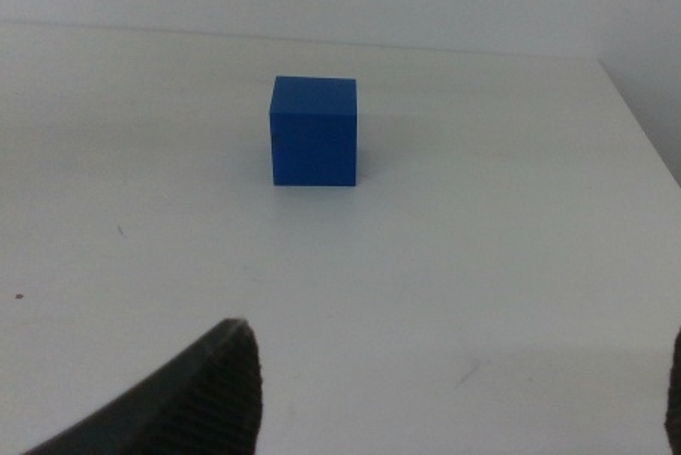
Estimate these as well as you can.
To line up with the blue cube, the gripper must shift left.
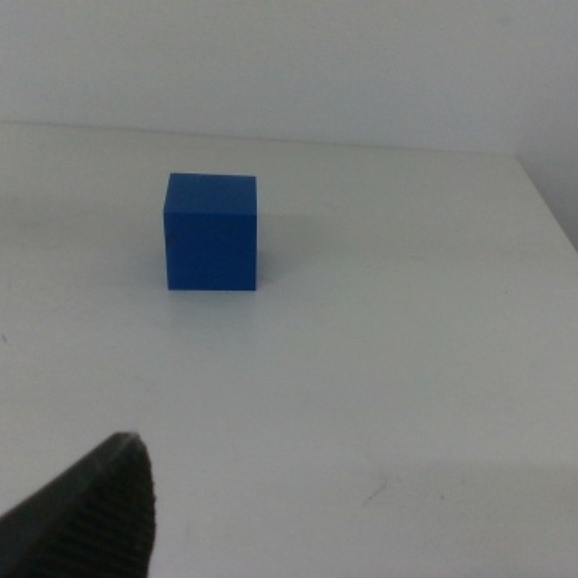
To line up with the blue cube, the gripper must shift left.
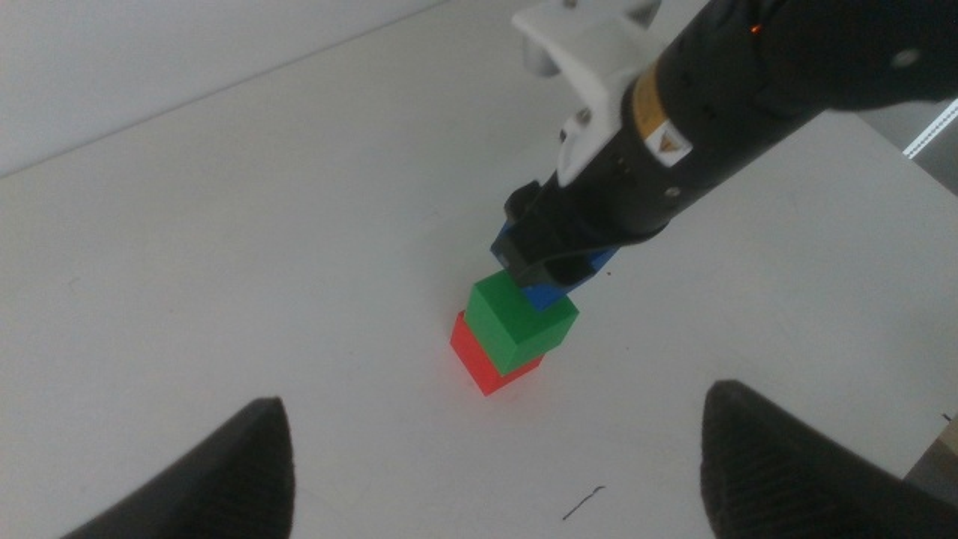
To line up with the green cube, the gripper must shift right.
